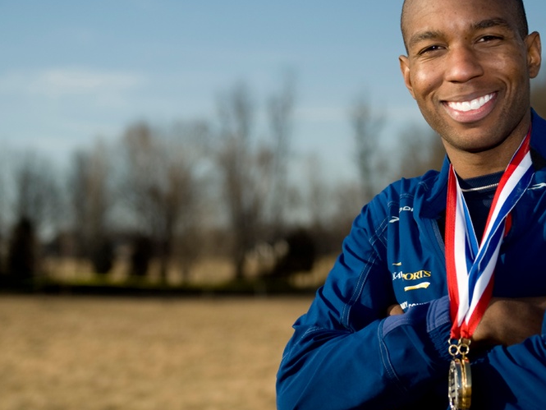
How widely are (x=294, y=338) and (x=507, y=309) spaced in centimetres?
66

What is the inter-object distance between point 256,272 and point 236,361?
34038 mm

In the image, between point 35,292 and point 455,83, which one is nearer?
point 455,83

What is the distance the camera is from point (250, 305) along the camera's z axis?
34601mm

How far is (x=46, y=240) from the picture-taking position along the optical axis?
201ft

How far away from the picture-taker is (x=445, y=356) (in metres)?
1.97

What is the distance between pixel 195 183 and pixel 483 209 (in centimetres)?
5743

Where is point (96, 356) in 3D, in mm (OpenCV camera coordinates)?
(-3987, 3418, 18277)

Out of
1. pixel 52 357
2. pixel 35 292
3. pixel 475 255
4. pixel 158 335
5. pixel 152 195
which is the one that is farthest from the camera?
pixel 152 195

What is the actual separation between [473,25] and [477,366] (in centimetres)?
89

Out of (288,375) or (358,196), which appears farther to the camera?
(358,196)

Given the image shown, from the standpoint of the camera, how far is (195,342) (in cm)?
2056

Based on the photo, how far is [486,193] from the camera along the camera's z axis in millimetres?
2272

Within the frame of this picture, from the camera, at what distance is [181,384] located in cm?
1498

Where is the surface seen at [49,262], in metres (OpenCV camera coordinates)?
(-17.39, 4.49, 63.25)

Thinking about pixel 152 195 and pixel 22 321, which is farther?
pixel 152 195

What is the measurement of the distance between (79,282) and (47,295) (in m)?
7.36

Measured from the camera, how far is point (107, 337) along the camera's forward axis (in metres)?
21.3

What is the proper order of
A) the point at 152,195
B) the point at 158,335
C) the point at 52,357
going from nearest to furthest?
1. the point at 52,357
2. the point at 158,335
3. the point at 152,195

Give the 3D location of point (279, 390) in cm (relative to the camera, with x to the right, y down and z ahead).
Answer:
(2, 53, 229)

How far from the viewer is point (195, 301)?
3620 centimetres

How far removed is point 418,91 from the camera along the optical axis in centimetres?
227

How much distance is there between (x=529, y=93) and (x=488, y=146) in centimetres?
22
